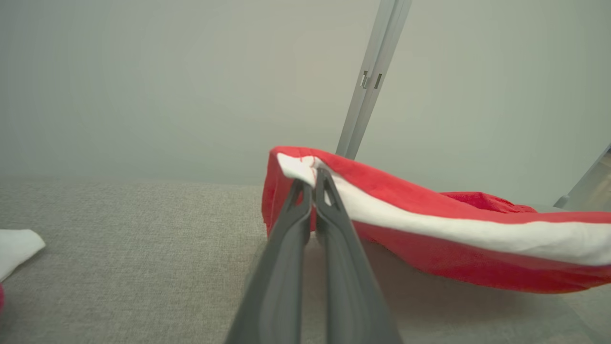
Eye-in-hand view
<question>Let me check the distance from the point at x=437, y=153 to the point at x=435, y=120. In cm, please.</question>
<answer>Roughly 10.9 centimeters.</answer>
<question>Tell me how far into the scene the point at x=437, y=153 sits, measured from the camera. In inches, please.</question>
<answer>Roughly 26.9 inches.</answer>
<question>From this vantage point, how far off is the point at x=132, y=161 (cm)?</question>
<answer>Roughly 53.3 centimeters.</answer>
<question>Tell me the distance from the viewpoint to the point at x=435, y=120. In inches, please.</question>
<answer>Roughly 24.6 inches.</answer>
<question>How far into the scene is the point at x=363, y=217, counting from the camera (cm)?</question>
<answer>Roughly 10.2 centimeters.</answer>
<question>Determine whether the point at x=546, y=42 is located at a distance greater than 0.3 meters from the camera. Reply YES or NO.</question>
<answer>YES.</answer>
